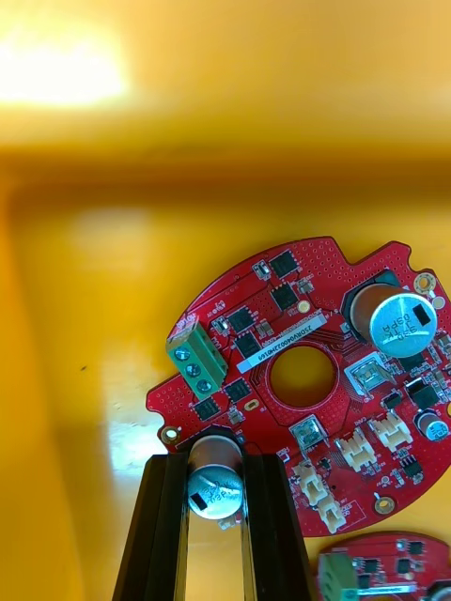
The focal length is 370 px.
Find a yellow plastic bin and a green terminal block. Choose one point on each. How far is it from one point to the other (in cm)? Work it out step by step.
Yellow plastic bin: pixel (103, 309), depth: about 10.9 cm
Green terminal block: pixel (196, 349), depth: about 10.4 cm
Offset in the image plane: about 3.0 cm
Depth offset = 10.9 - 10.4 = 0.5 cm
Total distance = sqrt(offset in the image plane^2 + depth offset^2) = sqrt(3.0^2 + 0.5^2) = 3.0 cm
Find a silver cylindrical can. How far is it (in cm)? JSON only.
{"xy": [216, 489], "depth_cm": 9.6}
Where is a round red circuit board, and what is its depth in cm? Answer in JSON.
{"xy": [272, 314], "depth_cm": 11.0}
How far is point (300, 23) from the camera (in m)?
0.090
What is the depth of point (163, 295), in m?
0.109
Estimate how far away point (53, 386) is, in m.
0.115
